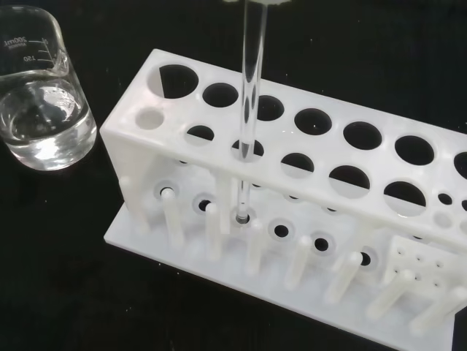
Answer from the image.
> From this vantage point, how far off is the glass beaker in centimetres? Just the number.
30.0
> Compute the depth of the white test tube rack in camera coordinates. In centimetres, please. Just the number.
31.4
